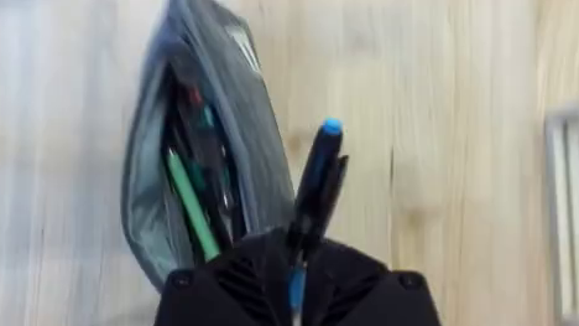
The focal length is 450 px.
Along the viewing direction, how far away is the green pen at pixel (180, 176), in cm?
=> 32.2cm
